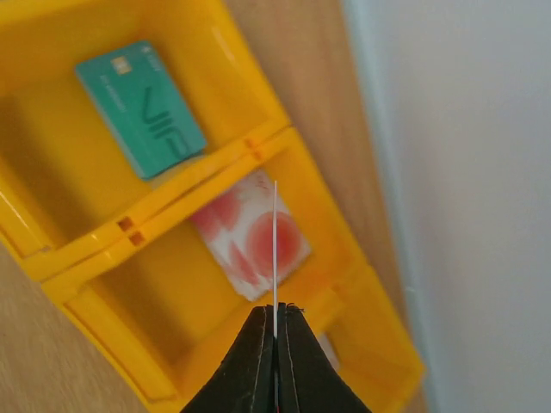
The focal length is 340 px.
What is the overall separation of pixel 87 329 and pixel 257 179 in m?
0.153

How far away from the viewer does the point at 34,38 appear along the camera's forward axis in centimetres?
17.4

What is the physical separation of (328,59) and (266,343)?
1.092 ft

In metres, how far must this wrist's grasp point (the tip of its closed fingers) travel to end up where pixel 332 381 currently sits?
0.040

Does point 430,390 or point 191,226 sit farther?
point 430,390

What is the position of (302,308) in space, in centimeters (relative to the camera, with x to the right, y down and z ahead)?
(2.0, 7.1, 23.2)

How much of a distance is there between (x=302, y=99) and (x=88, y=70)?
186 millimetres

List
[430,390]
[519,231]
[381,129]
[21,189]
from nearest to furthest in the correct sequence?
[21,189] < [519,231] < [381,129] < [430,390]

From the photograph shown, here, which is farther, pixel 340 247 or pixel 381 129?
pixel 381 129

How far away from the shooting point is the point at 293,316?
0.273 feet

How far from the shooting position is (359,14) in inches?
14.60

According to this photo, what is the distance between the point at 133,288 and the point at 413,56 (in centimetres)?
33.4

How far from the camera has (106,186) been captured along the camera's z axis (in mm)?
240

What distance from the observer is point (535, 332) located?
310 mm

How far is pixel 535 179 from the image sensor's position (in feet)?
0.913

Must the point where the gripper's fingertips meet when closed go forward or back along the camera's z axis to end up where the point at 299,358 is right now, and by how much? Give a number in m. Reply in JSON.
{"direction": "back", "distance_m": 0.031}

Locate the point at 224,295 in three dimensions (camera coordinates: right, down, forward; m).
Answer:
(-0.040, 0.075, 0.278)

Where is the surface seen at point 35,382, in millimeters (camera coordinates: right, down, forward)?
(-154, 116, 217)

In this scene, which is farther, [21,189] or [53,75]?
[53,75]

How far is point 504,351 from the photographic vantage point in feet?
1.119

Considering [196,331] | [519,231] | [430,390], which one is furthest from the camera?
[430,390]

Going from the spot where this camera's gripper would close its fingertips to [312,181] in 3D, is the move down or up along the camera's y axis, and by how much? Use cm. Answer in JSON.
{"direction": "up", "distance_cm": 5.0}

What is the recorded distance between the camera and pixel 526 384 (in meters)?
0.331

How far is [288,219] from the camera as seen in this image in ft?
0.916

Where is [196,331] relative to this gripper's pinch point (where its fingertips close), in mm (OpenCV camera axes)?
(-61, 67, 170)

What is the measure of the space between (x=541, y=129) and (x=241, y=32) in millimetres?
261

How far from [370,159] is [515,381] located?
0.884 feet
